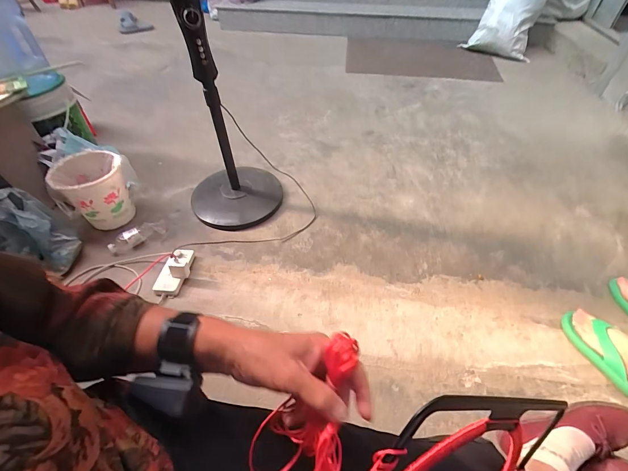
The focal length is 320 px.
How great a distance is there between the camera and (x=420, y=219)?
1300 mm

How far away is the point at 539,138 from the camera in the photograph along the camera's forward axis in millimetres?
1492

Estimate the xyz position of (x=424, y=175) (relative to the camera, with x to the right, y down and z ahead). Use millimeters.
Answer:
(528, -286, 1511)

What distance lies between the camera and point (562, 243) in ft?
3.756

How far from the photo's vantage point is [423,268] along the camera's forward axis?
1.088 m

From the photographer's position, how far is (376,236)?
1.208 meters

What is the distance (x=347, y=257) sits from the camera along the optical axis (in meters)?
1.187

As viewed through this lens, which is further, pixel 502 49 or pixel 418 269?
pixel 502 49

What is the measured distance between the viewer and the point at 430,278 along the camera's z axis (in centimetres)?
107.7

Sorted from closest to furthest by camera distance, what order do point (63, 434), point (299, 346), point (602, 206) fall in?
point (63, 434)
point (299, 346)
point (602, 206)

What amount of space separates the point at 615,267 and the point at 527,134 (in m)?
0.726

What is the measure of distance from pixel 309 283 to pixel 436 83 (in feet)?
5.686

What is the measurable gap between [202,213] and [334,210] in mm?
572

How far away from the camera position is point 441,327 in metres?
0.928

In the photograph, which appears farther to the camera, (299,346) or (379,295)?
(379,295)

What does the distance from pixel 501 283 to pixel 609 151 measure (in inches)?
43.32

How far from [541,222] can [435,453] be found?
1.207 metres

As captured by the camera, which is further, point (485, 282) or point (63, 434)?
point (485, 282)

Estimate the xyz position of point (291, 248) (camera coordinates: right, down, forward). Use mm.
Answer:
(-84, 50, 1182)

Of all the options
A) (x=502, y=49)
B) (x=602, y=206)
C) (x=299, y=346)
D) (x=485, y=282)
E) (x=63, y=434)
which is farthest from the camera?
(x=502, y=49)

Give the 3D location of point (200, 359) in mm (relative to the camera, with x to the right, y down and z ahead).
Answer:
(-108, 117, 299)

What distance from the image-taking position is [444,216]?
4.258ft

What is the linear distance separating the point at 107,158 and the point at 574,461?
1.589 metres
